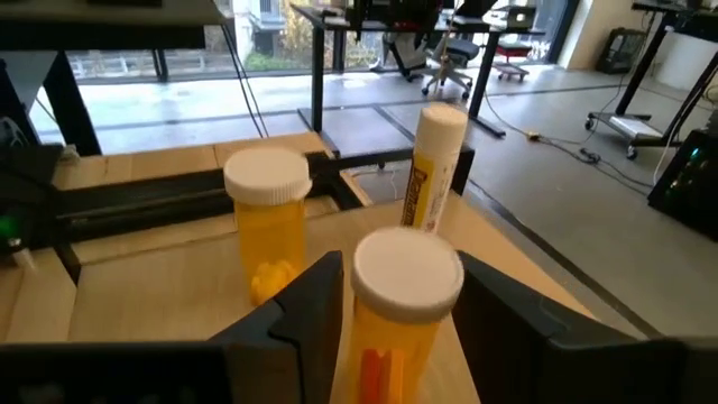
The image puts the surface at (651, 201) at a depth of 2.20 meters.
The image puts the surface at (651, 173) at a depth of 2.54 meters.
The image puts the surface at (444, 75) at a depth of 3.52 meters.
